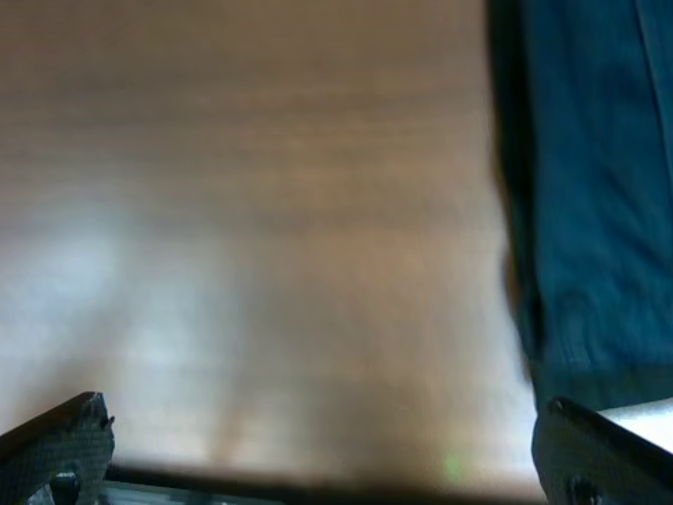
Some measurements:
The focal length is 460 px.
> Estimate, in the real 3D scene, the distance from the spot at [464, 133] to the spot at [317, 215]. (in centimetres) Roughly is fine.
10 cm
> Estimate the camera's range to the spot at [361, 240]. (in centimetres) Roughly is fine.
28 cm
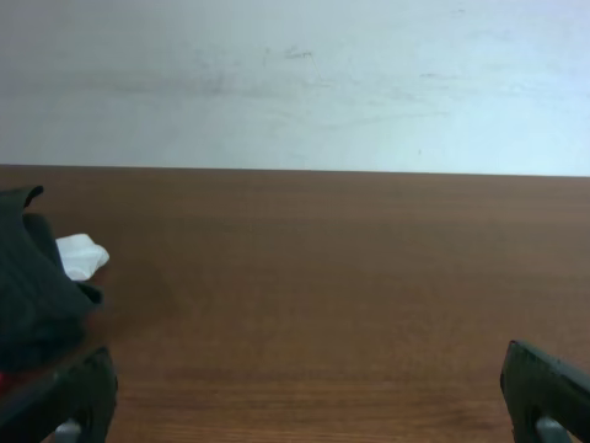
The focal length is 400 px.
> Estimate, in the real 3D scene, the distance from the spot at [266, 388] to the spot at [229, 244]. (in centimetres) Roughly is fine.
20 cm
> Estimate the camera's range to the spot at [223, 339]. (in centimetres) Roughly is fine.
33 cm
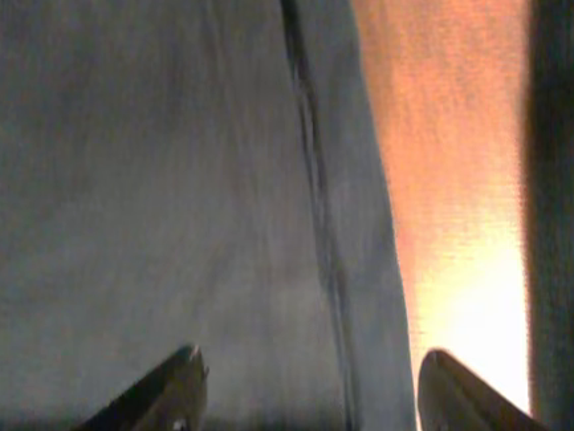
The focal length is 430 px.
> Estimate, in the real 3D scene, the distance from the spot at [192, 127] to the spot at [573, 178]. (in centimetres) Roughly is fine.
13 cm
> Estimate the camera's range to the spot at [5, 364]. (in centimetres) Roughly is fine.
20 cm
